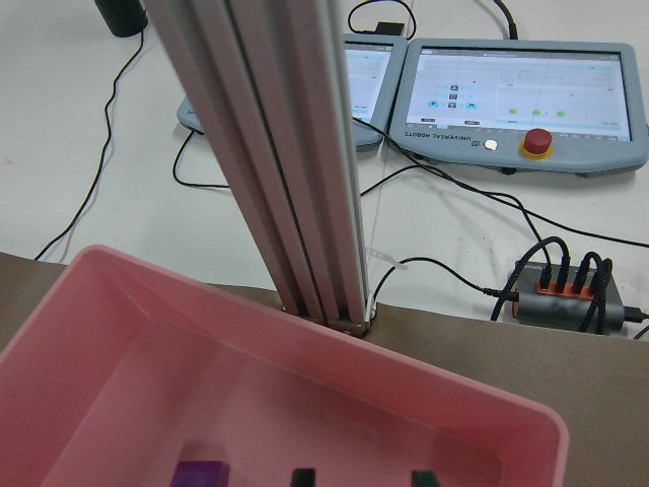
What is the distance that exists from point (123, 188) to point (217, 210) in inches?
5.91

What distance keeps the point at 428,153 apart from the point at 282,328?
0.358m

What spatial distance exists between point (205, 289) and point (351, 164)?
13.8 centimetres

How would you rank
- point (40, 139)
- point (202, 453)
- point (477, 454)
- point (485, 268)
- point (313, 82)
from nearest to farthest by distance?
1. point (313, 82)
2. point (477, 454)
3. point (202, 453)
4. point (485, 268)
5. point (40, 139)

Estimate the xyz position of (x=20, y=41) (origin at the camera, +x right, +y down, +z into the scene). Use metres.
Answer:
(-0.583, -0.384, 0.891)

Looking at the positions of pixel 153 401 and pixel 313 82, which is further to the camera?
pixel 153 401

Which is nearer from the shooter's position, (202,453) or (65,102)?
(202,453)

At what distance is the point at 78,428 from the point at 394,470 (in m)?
0.243

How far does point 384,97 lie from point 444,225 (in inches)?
8.02

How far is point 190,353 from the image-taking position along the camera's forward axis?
0.385 m

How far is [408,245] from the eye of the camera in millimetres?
543

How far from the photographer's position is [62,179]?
67.4 cm

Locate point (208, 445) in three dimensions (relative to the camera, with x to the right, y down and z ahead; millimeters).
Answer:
(-86, 150, 344)

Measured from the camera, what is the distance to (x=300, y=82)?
6.84 inches

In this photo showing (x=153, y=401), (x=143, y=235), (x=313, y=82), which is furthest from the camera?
(x=143, y=235)

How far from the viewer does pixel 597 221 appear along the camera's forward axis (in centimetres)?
52.9

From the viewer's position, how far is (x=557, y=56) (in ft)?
2.092

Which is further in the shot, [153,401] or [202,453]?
[153,401]

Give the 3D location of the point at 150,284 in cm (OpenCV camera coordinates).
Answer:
(-12.9, 3.1, 34.5)

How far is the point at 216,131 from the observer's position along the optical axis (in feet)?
0.667

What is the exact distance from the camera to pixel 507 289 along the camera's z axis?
1.274 feet

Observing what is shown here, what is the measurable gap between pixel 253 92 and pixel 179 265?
0.422 m

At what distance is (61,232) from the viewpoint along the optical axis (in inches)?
24.28
